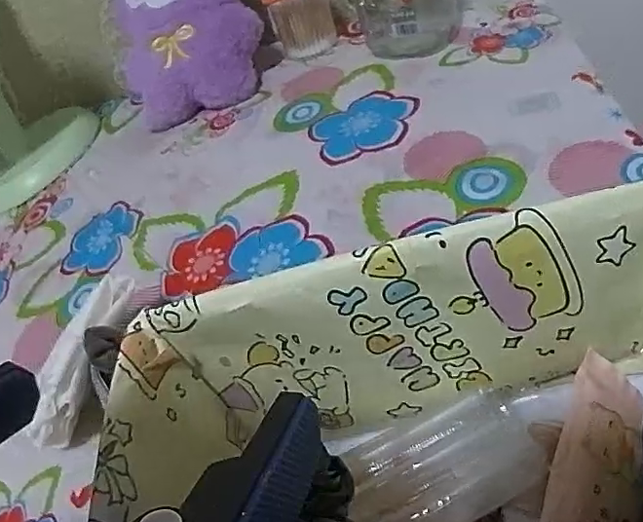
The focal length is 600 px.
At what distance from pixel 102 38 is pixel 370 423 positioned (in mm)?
594

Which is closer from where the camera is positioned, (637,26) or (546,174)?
(546,174)

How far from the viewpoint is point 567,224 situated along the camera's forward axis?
0.166 meters

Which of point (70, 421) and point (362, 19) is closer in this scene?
point (70, 421)

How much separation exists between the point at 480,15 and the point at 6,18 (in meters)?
0.556

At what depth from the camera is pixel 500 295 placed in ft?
0.596

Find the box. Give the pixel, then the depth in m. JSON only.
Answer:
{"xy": [436, 283], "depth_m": 0.181}

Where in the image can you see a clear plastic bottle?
(446, 459)

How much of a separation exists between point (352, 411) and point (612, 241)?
0.111 metres

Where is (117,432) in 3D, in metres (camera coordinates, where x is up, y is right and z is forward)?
(-0.049, -0.062, 0.165)

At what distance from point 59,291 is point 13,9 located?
41.3 cm

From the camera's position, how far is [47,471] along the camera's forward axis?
0.298m

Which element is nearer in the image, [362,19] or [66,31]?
[362,19]

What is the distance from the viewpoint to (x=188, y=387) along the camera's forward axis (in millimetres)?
201

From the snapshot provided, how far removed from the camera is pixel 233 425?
21.9 cm

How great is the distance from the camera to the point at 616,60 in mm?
615

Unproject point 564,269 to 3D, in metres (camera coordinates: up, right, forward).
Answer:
(-0.003, 0.075, 0.175)

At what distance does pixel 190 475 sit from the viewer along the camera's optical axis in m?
0.187

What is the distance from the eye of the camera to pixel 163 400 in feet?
0.621
